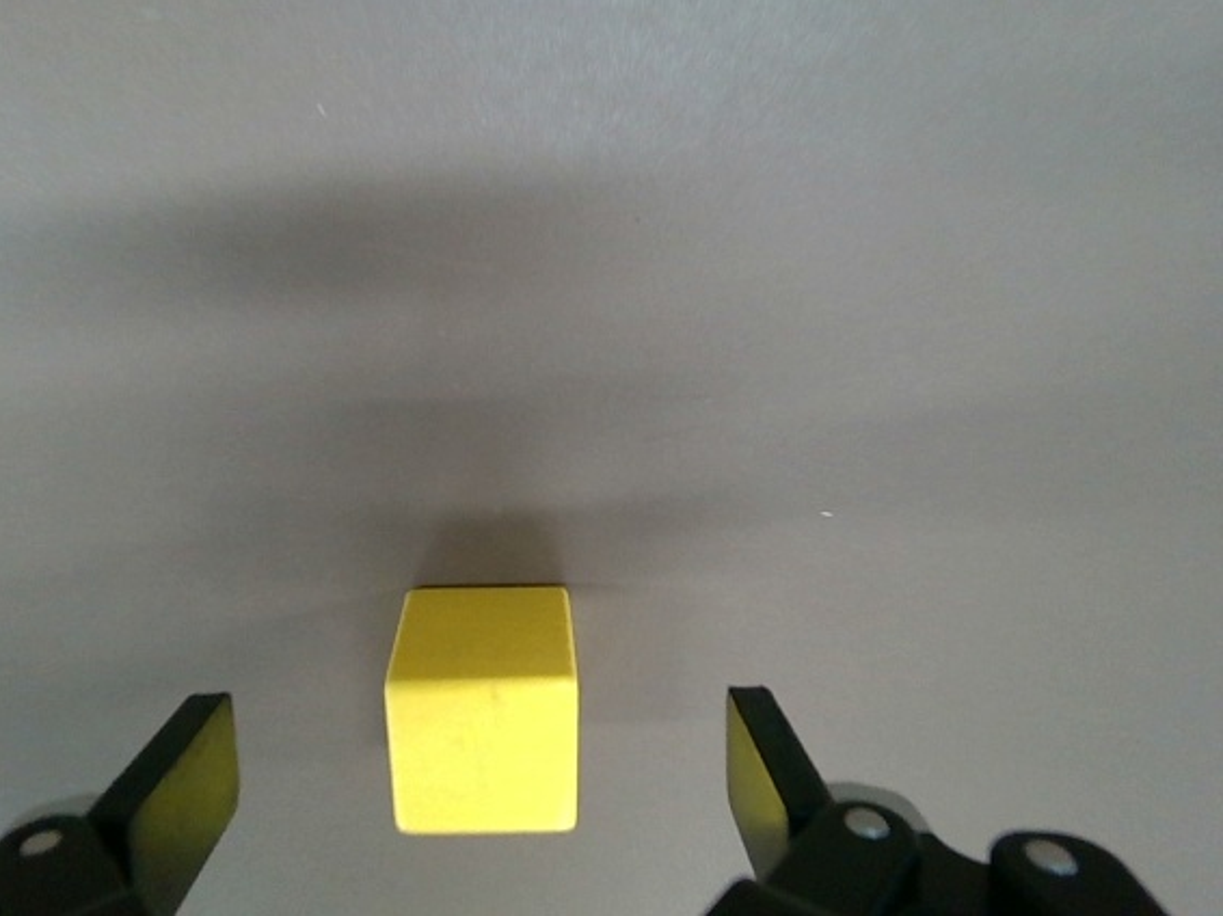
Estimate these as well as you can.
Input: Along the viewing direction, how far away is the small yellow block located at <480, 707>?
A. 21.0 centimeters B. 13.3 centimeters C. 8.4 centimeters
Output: A.
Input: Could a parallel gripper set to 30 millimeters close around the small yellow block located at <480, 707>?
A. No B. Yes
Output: A.
